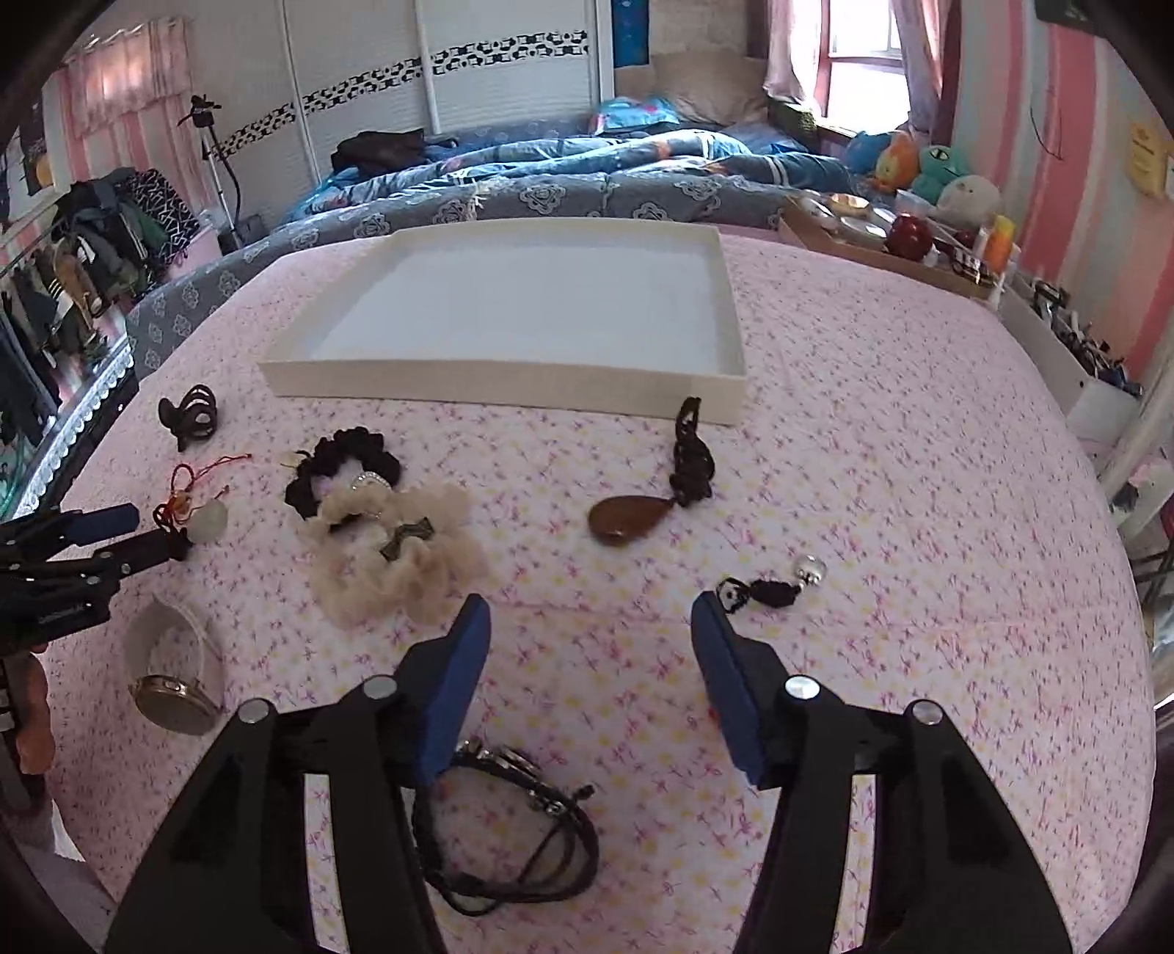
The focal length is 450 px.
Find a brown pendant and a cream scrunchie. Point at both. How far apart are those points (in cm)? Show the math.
Brown pendant: at (617, 521), depth: about 20.1 cm
Cream scrunchie: at (360, 588), depth: about 17.0 cm
Gap in the image plane: about 11.3 cm
Depth gap = 20.1 - 17.0 = 3.1 cm
Straight-line distance = sqrt(gap in the image plane^2 + depth gap^2) = sqrt(11.3^2 + 3.1^2) = 11.7 cm
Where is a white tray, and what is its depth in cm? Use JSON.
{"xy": [617, 316], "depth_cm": 31.6}
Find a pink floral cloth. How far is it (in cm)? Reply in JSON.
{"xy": [902, 445], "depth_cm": 23.2}
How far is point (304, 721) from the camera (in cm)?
6.4
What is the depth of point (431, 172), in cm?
131.1
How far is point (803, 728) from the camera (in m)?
0.064
